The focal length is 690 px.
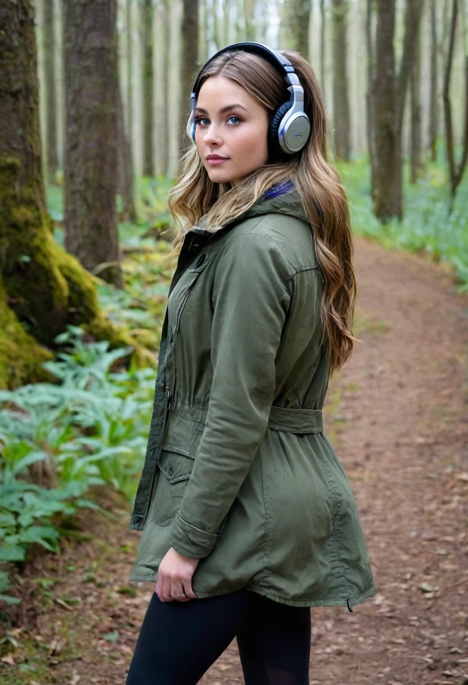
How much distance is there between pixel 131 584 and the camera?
12.7 feet

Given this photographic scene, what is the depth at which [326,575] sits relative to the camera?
1801mm

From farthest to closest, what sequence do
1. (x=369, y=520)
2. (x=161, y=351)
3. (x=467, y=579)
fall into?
(x=369, y=520) → (x=467, y=579) → (x=161, y=351)

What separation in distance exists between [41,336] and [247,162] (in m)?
3.97

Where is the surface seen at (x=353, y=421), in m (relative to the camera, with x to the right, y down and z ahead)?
(1.14, 0.75, 6.54)

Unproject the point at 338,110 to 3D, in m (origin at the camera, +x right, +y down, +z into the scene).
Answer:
(4.09, -9.09, 26.91)

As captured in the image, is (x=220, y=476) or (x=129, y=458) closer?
(x=220, y=476)

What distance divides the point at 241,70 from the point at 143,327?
19.1 ft

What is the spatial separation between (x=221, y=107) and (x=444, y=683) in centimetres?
264

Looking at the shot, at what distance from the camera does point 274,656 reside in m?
1.90

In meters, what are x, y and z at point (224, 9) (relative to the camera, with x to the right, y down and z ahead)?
(-0.37, -13.18, 27.25)

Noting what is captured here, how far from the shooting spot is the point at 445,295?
423 inches

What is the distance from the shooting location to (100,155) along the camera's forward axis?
7.76 metres

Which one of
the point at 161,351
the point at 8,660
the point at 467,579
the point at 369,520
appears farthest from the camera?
the point at 369,520

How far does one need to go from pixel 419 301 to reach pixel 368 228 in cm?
633

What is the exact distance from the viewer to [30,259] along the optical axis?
209 inches

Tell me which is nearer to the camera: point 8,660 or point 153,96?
point 8,660

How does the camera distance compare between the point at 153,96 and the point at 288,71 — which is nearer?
the point at 288,71

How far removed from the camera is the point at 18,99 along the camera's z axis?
507 cm

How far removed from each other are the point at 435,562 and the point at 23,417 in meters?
2.71

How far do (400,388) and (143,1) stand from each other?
15452 mm

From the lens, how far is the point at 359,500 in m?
5.02

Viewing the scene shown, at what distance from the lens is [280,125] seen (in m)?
1.83
